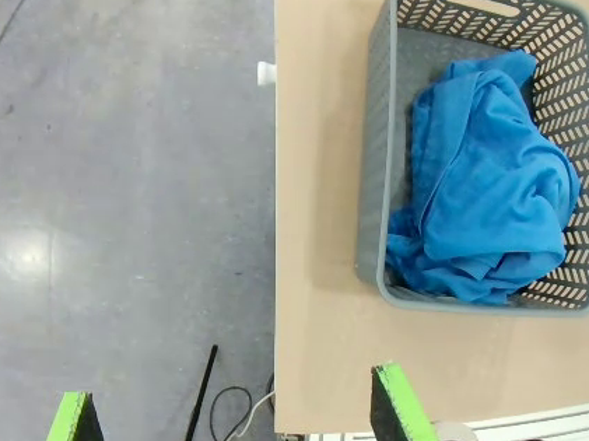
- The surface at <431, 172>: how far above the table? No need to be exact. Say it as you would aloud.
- Four centimetres
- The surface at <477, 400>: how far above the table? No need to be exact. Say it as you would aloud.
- Zero centimetres
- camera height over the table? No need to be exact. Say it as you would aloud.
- Fifty centimetres
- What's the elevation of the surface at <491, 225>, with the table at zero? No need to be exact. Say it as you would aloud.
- Thirteen centimetres
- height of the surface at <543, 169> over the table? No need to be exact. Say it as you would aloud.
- Fifteen centimetres
